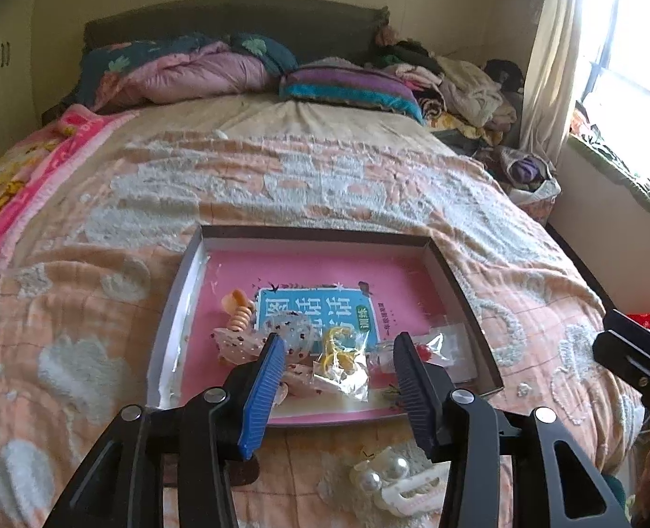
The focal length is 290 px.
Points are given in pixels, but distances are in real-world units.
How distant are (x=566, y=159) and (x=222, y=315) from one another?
77.71 inches

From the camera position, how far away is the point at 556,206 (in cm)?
137.0

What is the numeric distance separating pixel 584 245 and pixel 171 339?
196.8cm

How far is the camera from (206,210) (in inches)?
15.68

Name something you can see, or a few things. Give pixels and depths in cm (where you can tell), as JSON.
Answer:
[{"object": "speckled scrunchie", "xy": [262, 342]}, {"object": "blue booklet", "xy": [309, 310]}, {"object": "orange coil hair tie", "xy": [239, 317]}, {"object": "peach bedspread", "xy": [101, 234], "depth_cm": 34.0}, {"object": "box", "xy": [170, 319], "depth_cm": 23.6}]

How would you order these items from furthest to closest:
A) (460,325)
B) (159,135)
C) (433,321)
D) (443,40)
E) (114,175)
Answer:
1. (443,40)
2. (159,135)
3. (114,175)
4. (433,321)
5. (460,325)

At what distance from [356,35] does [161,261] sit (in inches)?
77.35

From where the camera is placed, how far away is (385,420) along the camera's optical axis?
0.726 ft

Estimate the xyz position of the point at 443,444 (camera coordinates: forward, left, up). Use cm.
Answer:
(5.9, -3.0, -4.6)

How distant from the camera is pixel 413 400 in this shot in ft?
0.266

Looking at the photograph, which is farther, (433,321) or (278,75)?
(278,75)

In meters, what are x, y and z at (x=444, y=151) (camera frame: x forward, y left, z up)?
(0.820, -0.376, 0.361)

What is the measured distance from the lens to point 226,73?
3.179 feet

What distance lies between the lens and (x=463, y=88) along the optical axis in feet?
4.454

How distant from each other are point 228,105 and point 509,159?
4.685 feet

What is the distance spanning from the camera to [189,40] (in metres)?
0.894

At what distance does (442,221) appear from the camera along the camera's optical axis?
0.468 metres

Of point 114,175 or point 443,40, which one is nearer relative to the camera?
point 114,175
